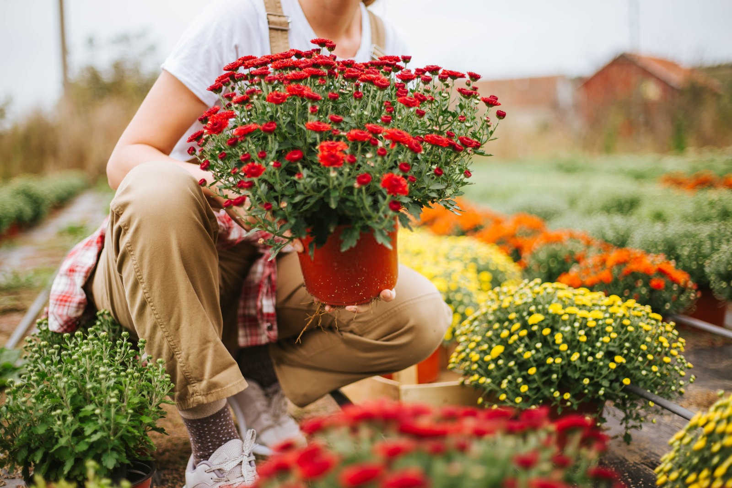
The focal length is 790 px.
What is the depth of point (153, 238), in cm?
125.3
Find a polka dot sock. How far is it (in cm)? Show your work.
Position in the image: (209, 432)
Edges: (190, 447), (230, 414)
Span in the image = √((230 - 190)² + (447 - 414)²) = 52 px
True span ≈ 8.9 cm
Depth = focal length · true span / span in the image = 790 · 8.9 / 52 = 135.2 cm
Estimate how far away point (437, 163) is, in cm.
127.4
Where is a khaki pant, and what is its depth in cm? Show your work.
Position in the image: (207, 291)
Edges: (104, 250), (409, 364)
Span in the image = √((409 - 104)² + (364 - 250)²) = 326 px
True span ≈ 53.9 cm
Depth = focal length · true span / span in the image = 790 · 53.9 / 326 = 130.6 cm
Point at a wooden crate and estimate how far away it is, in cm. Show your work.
Position in the image: (413, 389)
Edges: (342, 388), (479, 394)
Span in the image = √((479 - 342)² + (394 - 388)²) = 137 px
True span ≈ 29.4 cm
Depth = focal length · true span / span in the image = 790 · 29.4 / 137 = 169.5 cm
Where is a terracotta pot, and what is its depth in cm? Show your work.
Position in the image: (349, 269)
Edges: (302, 275), (397, 263)
Span in the image = √((397 - 302)² + (275 - 263)²) = 96 px
True span ≈ 15.6 cm
Depth = focal length · true span / span in the image = 790 · 15.6 / 96 = 128.4 cm
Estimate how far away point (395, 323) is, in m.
1.54
